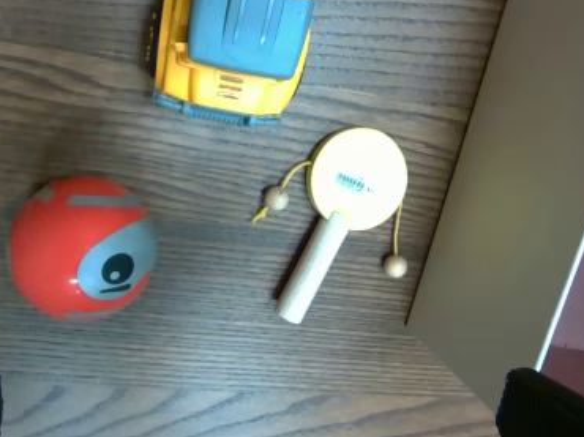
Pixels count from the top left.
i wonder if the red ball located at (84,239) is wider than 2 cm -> yes
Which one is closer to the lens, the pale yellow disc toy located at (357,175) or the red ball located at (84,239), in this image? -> The red ball.
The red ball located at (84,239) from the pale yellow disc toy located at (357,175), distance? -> Around 13.0 cm.
